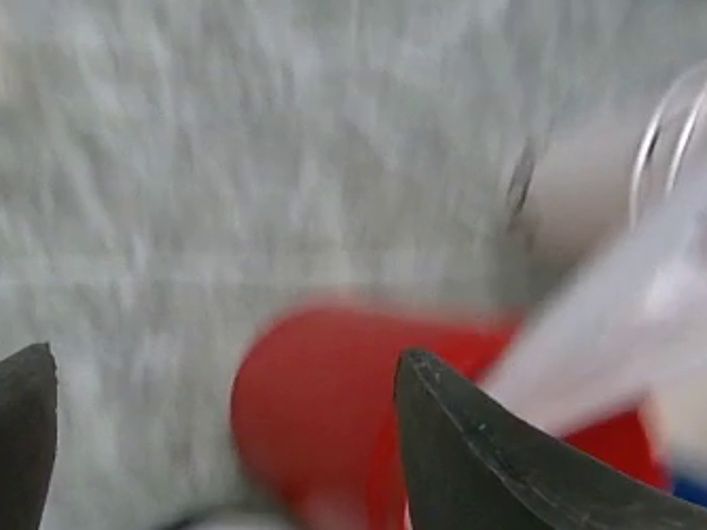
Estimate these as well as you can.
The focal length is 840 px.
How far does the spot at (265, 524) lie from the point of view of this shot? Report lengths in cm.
About 35.7 cm from the camera.
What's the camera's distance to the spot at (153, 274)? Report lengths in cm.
The camera is 36.6 cm from the spot at (153, 274).
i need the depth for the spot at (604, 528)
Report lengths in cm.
The spot at (604, 528) sits about 7.5 cm away.
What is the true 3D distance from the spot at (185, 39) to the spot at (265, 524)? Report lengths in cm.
21.7 cm or so.
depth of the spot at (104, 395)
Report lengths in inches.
About 14.1 in from the camera.
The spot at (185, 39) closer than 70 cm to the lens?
Yes
